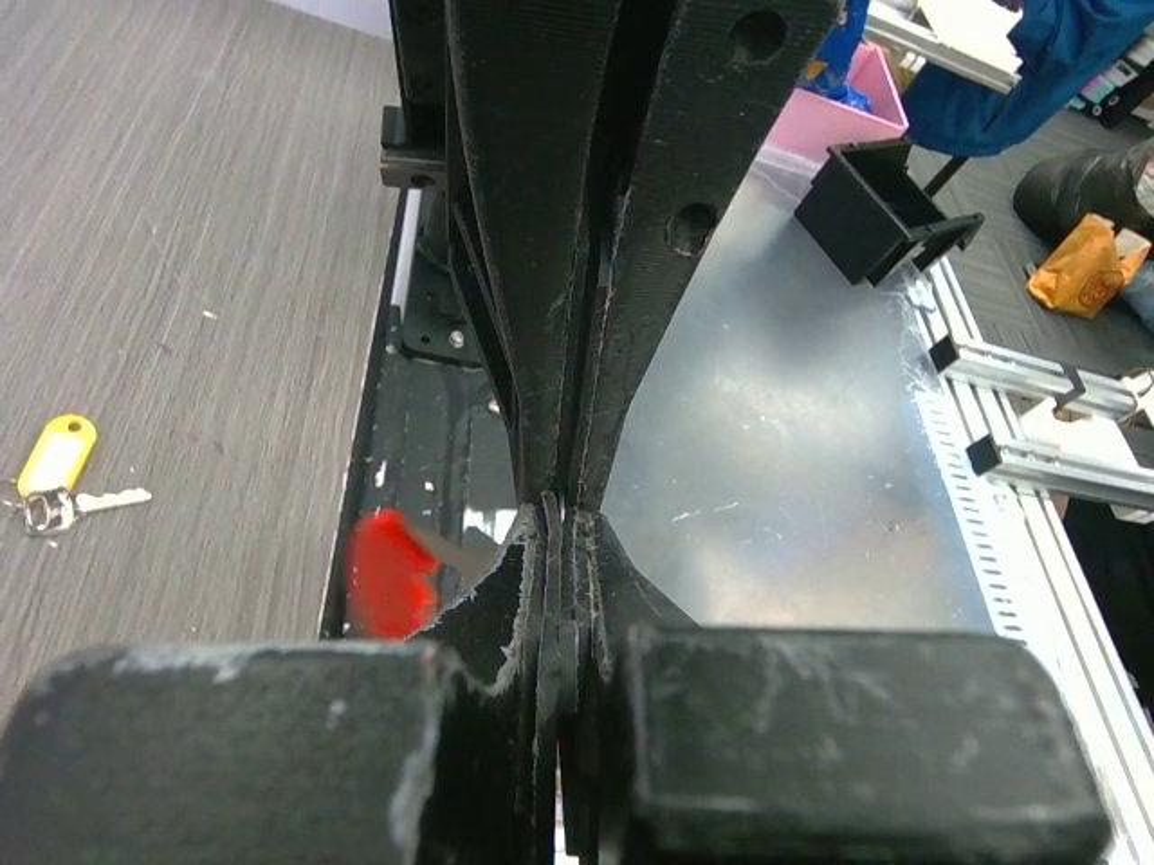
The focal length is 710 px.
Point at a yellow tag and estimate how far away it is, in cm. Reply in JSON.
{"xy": [65, 442], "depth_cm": 35.2}
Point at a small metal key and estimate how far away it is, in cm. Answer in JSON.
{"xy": [54, 512], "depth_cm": 33.8}
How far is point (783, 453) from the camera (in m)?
0.541
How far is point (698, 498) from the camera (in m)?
0.488
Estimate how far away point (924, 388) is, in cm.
65.3
